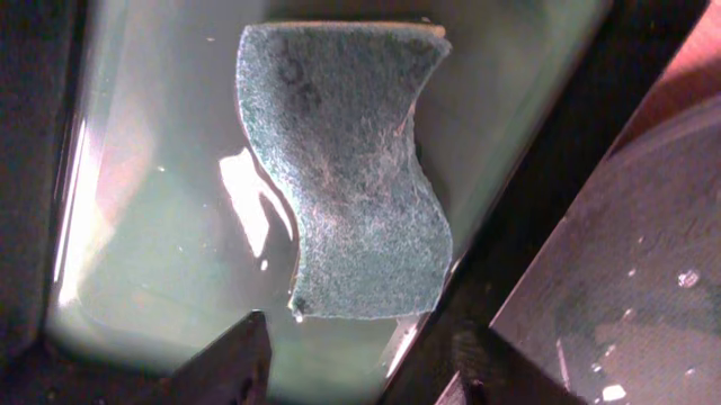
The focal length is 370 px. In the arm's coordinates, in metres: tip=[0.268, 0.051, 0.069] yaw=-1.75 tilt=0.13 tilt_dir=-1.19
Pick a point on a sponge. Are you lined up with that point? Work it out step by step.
Sponge: at (350, 169)
Going straight down, the gripper lands at: (345, 237)
Gap right in the image ≈ 0.002 m
Gap up in the image ≈ 0.029 m
Image right, in the arm's axes = (cos(yaw), sin(yaw)) = (cos(-1.75), sin(-1.75)) = (-0.178, -0.984)
Image up, in the arm's axes = (-sin(yaw), cos(yaw)) = (0.984, -0.178)
Move = gap right × image right + gap up × image up = 0.002 × (-0.178, -0.984) + 0.029 × (0.984, -0.178) = (0.028, -0.007) m
Target = tip + move = (0.268, 0.051) + (0.028, -0.007) = (0.296, 0.044) m
Distance to move = √(0.028² + (-0.007)²) = 0.029 m
Lined up (within 0.02 m)? 0.029 ≥ 0.02, so no
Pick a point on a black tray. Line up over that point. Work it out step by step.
Black tray: at (631, 280)
Going straight down, the gripper lands at: (345, 237)
Gap right in the image ≈ 0.160 m
Gap up in the image ≈ -0.047 m
Image right, in the arm's axes = (cos(yaw), sin(yaw)) = (cos(-1.75), sin(-1.75)) = (-0.178, -0.984)
Image up, in the arm's axes = (-sin(yaw), cos(yaw)) = (0.984, -0.178)
Move = gap right × image right + gap up × image up = 0.160 × (-0.178, -0.984) + (-0.047) × (0.984, -0.178) = (-0.075, -0.149) m
Target = tip + move = (0.268, 0.051) + (-0.075, -0.149) = (0.193, -0.098) m
Distance to move = √((-0.075)² + (-0.149)²) = 0.167 m
Lined up before moving (within 0.02 m)? 0.167 ≥ 0.02, so no
